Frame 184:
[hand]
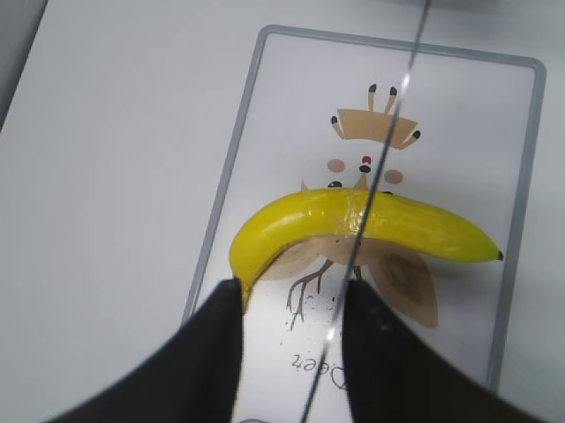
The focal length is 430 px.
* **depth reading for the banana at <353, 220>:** 29.2 cm
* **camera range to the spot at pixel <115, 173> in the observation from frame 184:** 36.9 cm
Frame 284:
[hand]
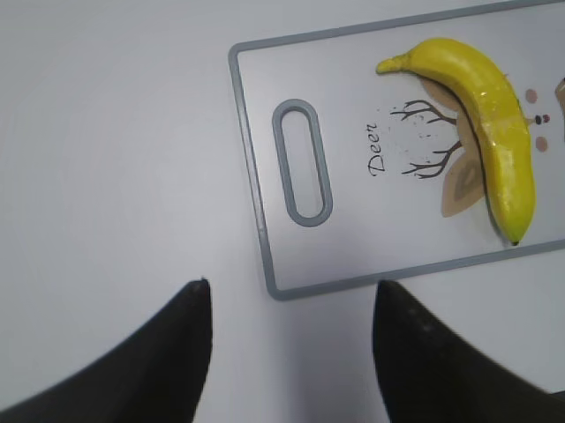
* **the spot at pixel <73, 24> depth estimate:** 38.8 cm
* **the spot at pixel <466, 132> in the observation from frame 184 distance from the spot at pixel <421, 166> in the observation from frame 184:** 4.0 cm
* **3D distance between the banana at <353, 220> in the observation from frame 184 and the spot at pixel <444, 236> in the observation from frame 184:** 5.9 cm
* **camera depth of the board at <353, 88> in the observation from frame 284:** 38.2 cm
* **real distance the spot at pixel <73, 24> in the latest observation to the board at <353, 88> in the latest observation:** 25.4 cm
